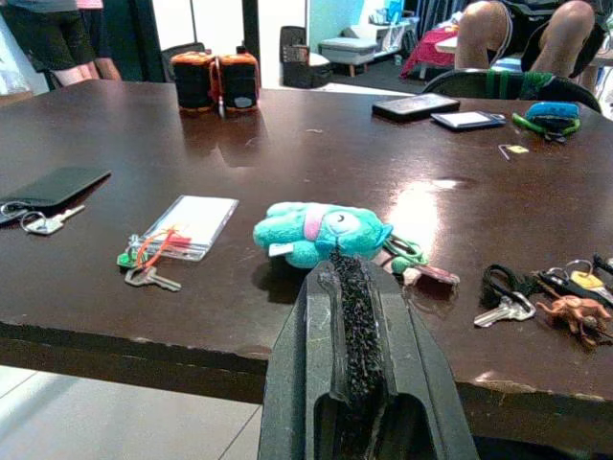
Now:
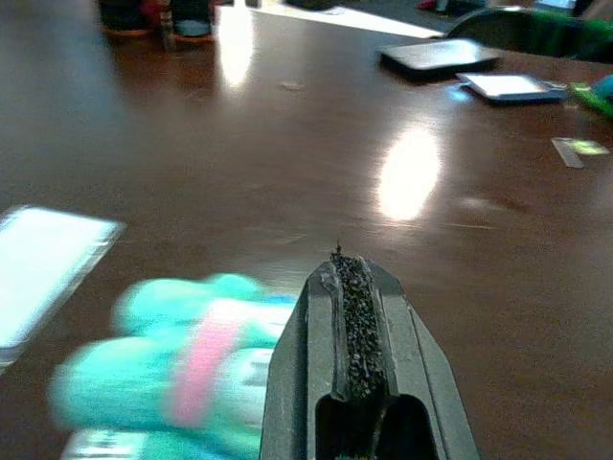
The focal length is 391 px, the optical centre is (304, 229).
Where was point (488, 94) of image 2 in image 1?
[451, 124]
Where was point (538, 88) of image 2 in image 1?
[488, 118]
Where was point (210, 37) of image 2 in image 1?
[253, 107]
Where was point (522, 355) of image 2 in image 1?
[470, 236]
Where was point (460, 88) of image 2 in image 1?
[432, 123]
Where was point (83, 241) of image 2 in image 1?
[222, 208]
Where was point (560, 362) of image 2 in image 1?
[491, 237]
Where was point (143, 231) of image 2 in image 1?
[251, 203]
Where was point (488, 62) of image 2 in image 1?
[451, 106]
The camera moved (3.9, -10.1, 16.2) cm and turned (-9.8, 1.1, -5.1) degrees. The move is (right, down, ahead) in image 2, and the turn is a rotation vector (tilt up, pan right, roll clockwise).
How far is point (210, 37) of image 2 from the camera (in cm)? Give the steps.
Match in image 1: (253, 107)
Lens distortion: small
With the camera's turn undone = (253, 107) rotated by (9.8, -1.1, 5.1) degrees = (256, 23)
Shift in x = 256 - 210 = 46 px
Pixels from centre = 256 - 304 = -48 px
Depth = (focal length · move right - pixels from centre · move ahead) / shift = (391 · 3.9 - (-48) · 16.2) / 46 = (1524.9 - (-777.6)) / 46 = 2302.5 / 46 = 50.1 cm
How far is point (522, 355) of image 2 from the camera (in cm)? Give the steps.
Match in image 1: (470, 236)
Lens distortion: small
With the camera's turn undone = (470, 236) rotated by (9.8, -1.1, 5.1) degrees = (464, 183)
Shift in y = 183 - 355 = -172 px
Pixels from centre = 183 - 229 = -46 px
Depth = (focal length · move down - pixels from centre · move ahead) / shift = (391 · (-10.1) - (-46) · 16.2) / (-172) = (-3949.1 - (-745.2)) / (-172) = -3203.9 / (-172) = 18.6 cm
